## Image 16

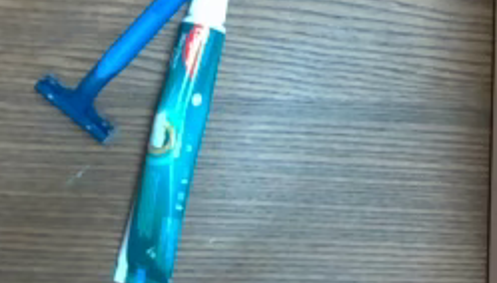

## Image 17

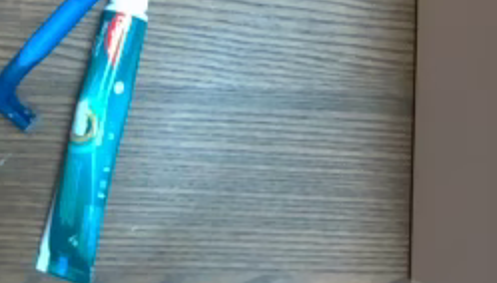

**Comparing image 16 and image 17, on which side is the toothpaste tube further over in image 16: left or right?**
Right.

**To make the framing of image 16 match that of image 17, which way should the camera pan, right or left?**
Right.

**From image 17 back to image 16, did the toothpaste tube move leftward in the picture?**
No.

